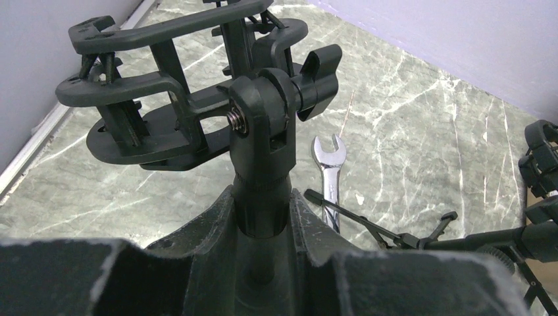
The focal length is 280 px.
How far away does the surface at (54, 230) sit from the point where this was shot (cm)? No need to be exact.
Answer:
About 25 cm from the camera.
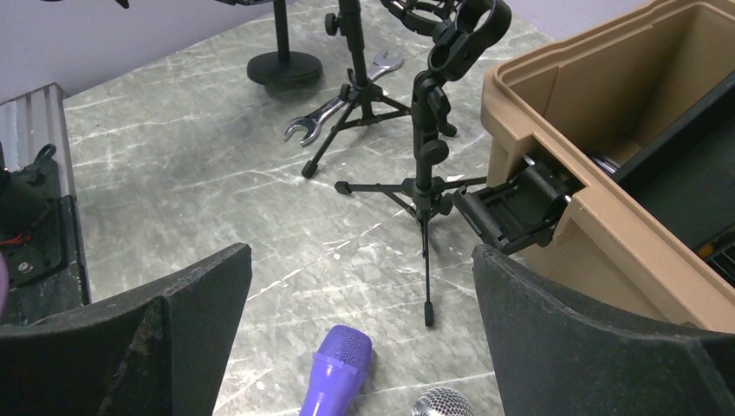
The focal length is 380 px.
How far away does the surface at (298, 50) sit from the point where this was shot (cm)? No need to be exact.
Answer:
About 62 cm from the camera.
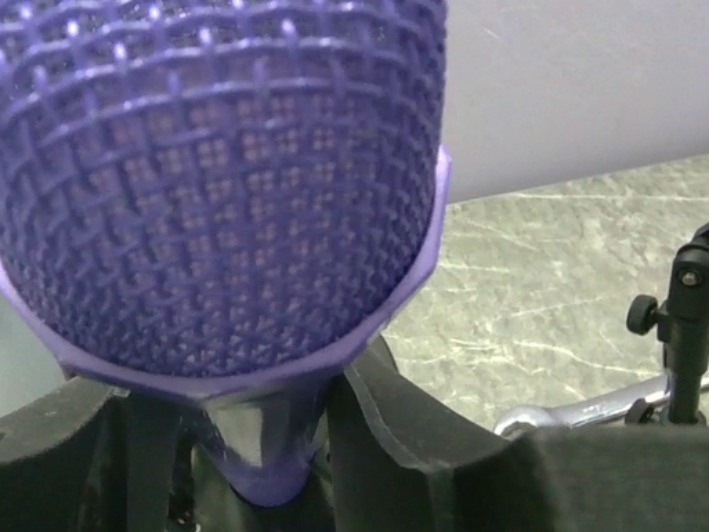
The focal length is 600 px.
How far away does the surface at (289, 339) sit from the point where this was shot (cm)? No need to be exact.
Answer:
About 8 cm from the camera.
